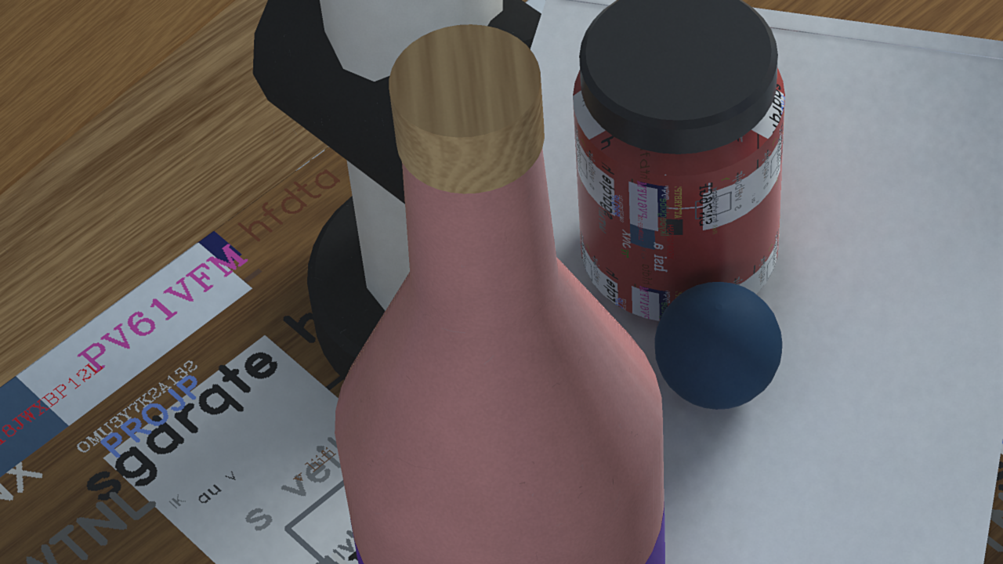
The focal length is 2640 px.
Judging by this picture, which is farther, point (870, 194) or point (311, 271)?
point (311, 271)

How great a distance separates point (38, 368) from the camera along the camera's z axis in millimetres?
1227

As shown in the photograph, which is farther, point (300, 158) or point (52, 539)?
point (300, 158)

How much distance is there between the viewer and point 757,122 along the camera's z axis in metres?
0.792

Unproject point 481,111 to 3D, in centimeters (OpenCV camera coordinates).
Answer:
(-0.4, -3.3, 51.4)

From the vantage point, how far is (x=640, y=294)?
0.842 meters

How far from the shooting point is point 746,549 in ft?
2.631

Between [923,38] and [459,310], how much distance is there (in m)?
0.413

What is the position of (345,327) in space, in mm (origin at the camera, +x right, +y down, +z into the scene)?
(-70, 20, 1188)

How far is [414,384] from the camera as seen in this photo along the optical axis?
57.3 cm

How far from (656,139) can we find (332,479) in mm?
435

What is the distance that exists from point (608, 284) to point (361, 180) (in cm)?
29.5

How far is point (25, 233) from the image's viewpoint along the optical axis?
7.416ft

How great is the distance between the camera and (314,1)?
1.078m

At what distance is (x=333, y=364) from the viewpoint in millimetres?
1209

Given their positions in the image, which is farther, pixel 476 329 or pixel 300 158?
pixel 300 158

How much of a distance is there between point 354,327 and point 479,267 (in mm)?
648
